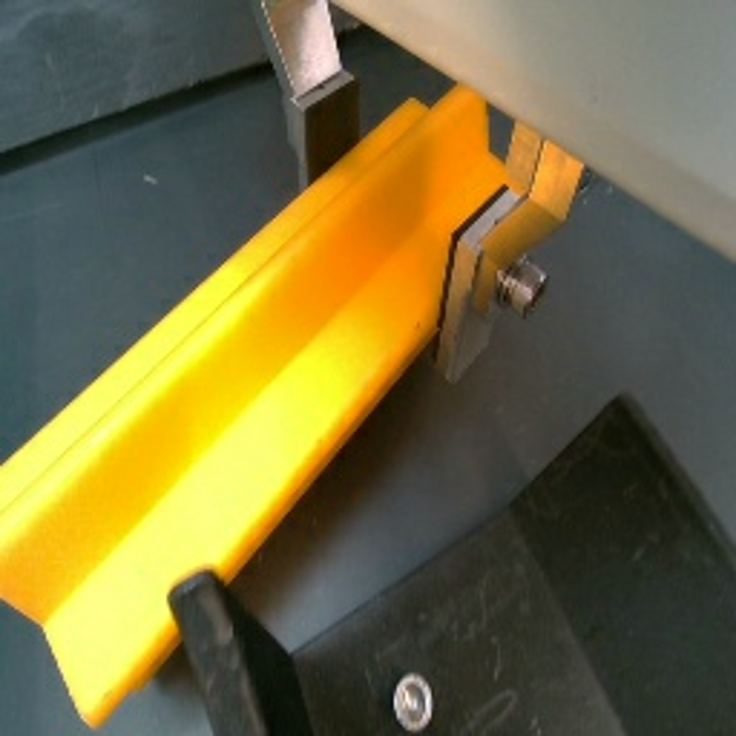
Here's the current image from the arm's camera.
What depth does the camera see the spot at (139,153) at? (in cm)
That's 21.8 cm.

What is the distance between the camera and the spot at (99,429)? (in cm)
Roughly 9.0 cm from the viewpoint.

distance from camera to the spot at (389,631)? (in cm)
It's 12.1 cm away.

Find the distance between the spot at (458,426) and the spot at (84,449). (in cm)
Roughly 10.9 cm in a straight line.

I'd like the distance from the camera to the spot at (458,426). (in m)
About 0.153 m.

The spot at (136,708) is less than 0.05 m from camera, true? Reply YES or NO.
NO

